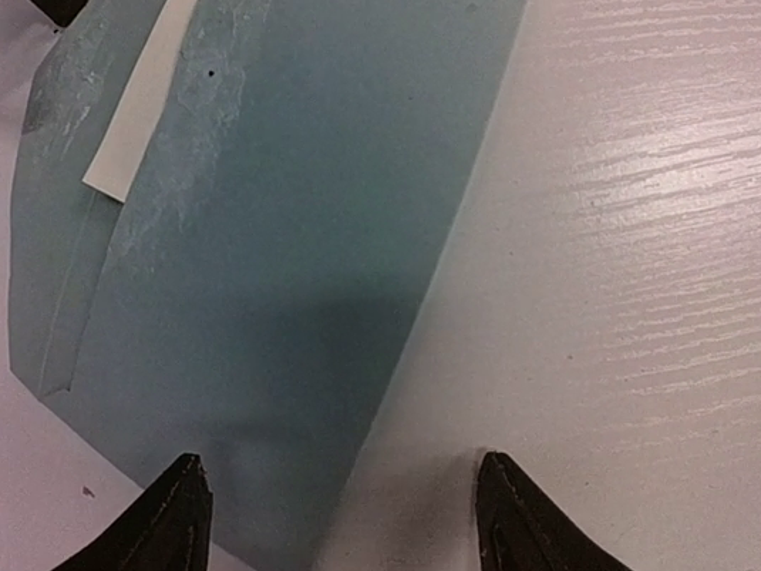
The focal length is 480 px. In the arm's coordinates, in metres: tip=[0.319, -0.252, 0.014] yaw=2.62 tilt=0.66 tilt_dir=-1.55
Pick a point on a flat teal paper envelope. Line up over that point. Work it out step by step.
Flat teal paper envelope: at (319, 182)
Going straight down, the gripper lands at: (367, 461)
Offset right in the image ≈ -0.011 m
Offset up in the image ≈ 0.066 m
Image right, in the arm's axes = (cos(yaw), sin(yaw)) = (cos(2.62), sin(2.62)) = (-0.867, 0.498)
Image up, in the arm's axes = (-sin(yaw), cos(yaw)) = (-0.498, -0.867)
Move = offset right · image right + offset up · image up = -0.011 · (-0.867, 0.498) + 0.066 · (-0.498, -0.867) = (-0.023, -0.063) m
New position = tip + move = (0.319, -0.252) + (-0.023, -0.063) = (0.296, -0.315) m
Distance to move = √((-0.023)² + (-0.063)²) = 0.067 m
Lined up to begin with (within 0.02 m)? 0.067 ≥ 0.02, so no
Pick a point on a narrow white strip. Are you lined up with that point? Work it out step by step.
Narrow white strip: at (155, 69)
Going straight down, the gripper lands at: (367, 461)
Offset right in the image ≈ -0.070 m
Offset up in the image ≈ 0.107 m
Image right, in the arm's axes = (cos(yaw), sin(yaw)) = (cos(2.62), sin(2.62)) = (-0.867, 0.498)
Image up, in the arm's axes = (-sin(yaw), cos(yaw)) = (-0.498, -0.867)
Move = offset right · image right + offset up · image up = -0.070 · (-0.867, 0.498) + 0.107 · (-0.498, -0.867) = (0.007, -0.128) m
New position = tip + move = (0.319, -0.252) + (0.007, -0.128) = (0.326, -0.380) m
Distance to move = √(0.007² + (-0.128)²) = 0.128 m
Lined up (within 0.02 m)? 0.128 ≥ 0.02, so no
